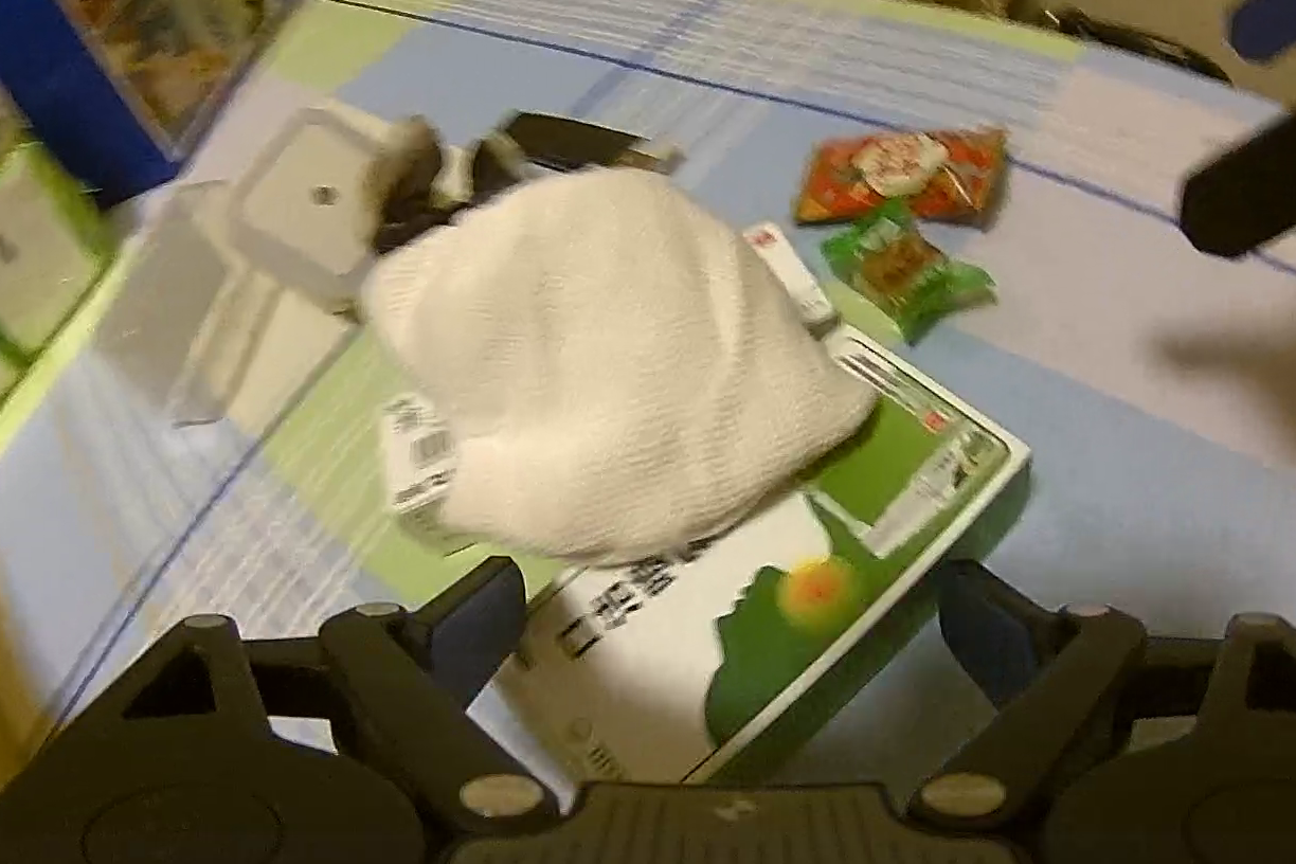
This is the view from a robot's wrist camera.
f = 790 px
width of the white cloth in scene - 73 mm.
